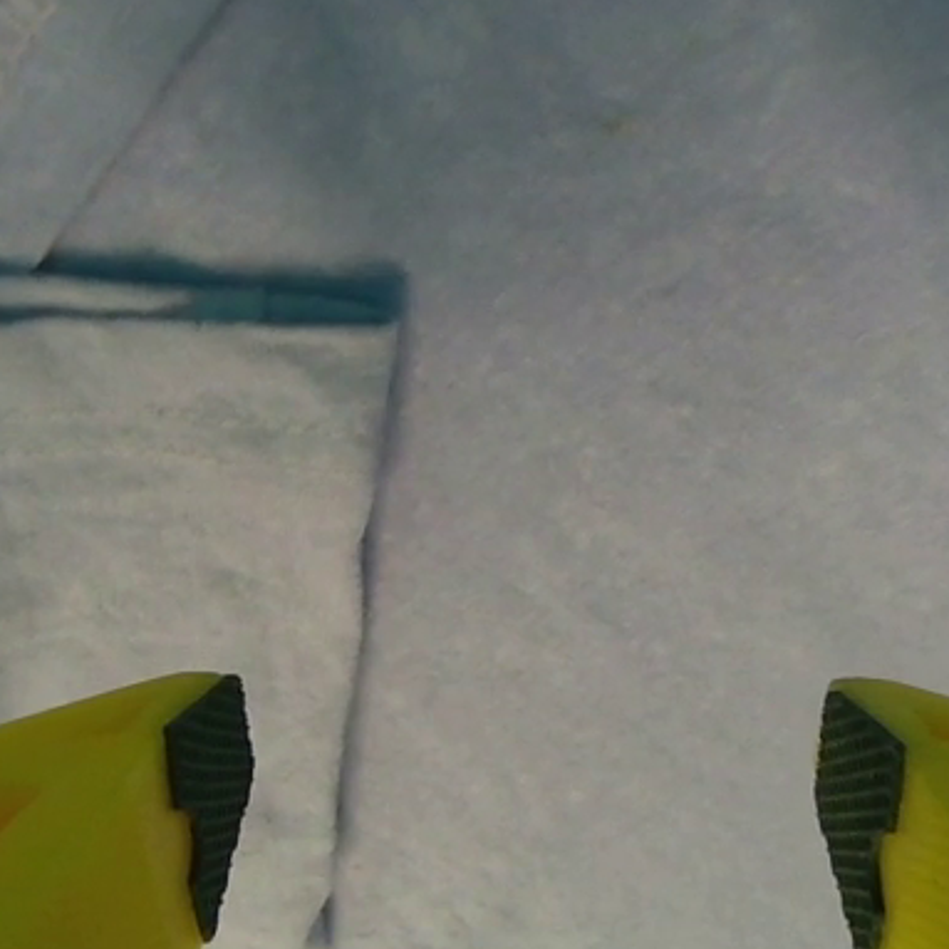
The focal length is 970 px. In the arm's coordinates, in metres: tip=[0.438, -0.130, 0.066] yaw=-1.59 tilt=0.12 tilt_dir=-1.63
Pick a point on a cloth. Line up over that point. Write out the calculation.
Cloth: at (13, 496)
Going straight down, the gripper lands at: (484, 442)
Error right in the picture ≈ -0.068 m
Error up in the picture ≈ -0.005 m
Picture right, in the arm's axes = (cos(yaw), sin(yaw)) = (cos(-1.59), sin(-1.59)) = (-0.019, -1.000)
Picture up, in the arm's axes = (-sin(yaw), cos(yaw)) = (1.000, -0.019)
Move = error right × picture right + error up × picture up = -0.068 × (-0.019, -1.000) + (-0.005) × (1.000, -0.019) = (-0.004, 0.068) m
Target = tip + move = (0.438, -0.130) + (-0.004, 0.068) = (0.434, -0.062) m
Length of the move = √((-0.004)² + 0.068²) = 0.068 m
Lined up before the move (within 0.02 m)? 0.068 ≥ 0.02, so no
